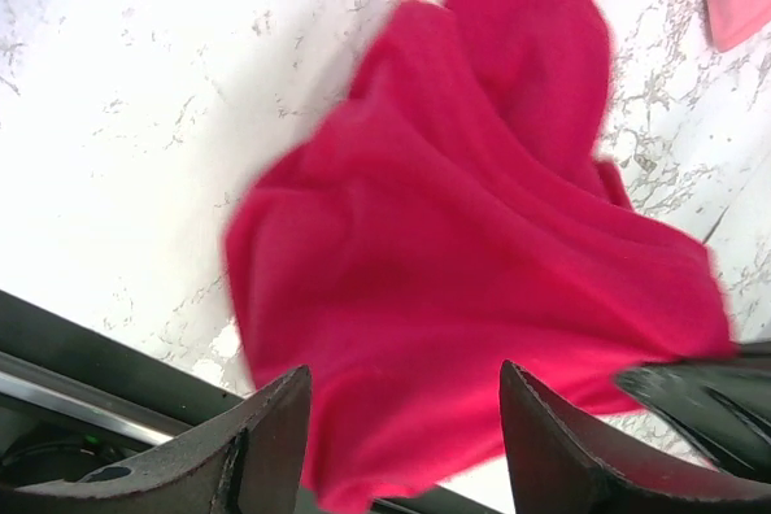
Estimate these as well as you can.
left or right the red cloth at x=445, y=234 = Right.
